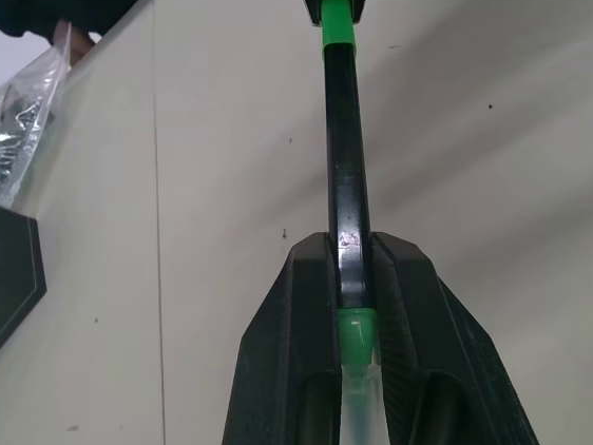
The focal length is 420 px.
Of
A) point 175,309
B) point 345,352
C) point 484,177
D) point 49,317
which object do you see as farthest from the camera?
point 49,317

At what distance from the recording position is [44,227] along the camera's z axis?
1.494 feet

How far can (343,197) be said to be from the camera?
10.0 cm

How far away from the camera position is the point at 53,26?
633 millimetres

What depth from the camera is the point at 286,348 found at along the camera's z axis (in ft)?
0.208

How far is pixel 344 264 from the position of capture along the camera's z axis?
0.091 metres

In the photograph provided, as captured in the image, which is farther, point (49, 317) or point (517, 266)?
point (49, 317)

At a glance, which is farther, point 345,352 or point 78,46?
point 78,46

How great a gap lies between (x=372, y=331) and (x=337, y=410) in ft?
0.073

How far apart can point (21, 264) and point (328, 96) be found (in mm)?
388

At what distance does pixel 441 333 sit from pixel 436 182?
127mm

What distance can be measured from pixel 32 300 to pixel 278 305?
0.392 metres

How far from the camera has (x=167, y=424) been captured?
0.764ft

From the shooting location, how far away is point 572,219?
5.64 inches

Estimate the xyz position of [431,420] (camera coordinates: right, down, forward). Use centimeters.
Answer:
(2.0, 3.0, 6.2)

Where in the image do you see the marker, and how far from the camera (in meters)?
(345, 158), 0.105 meters

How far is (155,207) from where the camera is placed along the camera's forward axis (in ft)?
1.078

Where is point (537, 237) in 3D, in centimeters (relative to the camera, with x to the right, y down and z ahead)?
(8.8, 0.6, 14.8)
